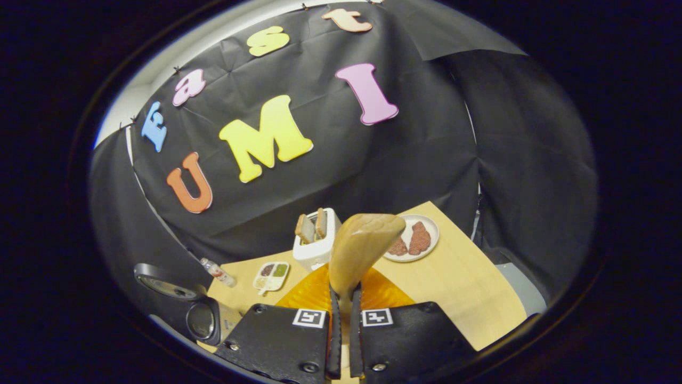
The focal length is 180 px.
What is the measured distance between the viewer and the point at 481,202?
2.459 ft

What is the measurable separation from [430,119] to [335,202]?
2.010ft

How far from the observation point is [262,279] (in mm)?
552

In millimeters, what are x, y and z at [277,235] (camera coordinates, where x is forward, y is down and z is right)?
(783, 224, -318)

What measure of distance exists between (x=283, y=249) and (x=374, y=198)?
547 mm

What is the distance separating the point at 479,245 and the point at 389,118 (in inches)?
42.56

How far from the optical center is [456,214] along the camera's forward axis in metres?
0.826

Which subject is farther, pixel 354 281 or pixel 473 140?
pixel 473 140

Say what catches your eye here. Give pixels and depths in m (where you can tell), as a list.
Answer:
- cooker (184, 304)
- small bottle (218, 272): 0.513 m
- white toaster (318, 245): 0.416 m
- wooden spoon (362, 248): 0.081 m

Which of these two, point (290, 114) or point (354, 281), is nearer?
point (354, 281)

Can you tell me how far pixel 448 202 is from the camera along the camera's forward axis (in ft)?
2.605

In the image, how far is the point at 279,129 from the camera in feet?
2.063

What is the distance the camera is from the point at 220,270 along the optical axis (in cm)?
53.3

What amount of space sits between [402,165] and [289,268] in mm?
674

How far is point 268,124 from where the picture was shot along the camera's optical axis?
615mm

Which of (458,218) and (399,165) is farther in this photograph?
(458,218)

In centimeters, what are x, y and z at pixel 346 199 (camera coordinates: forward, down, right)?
(75.2, 1.9, 1.8)

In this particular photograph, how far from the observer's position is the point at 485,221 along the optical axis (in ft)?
2.464
